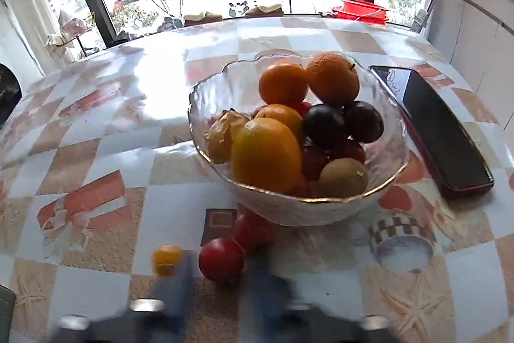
the red fruit at (x=222, y=262) aperture needed = 23 millimeters.
the small orange fruit at (x=265, y=156) → the red fruit at (x=222, y=262) length = 54 millimeters.
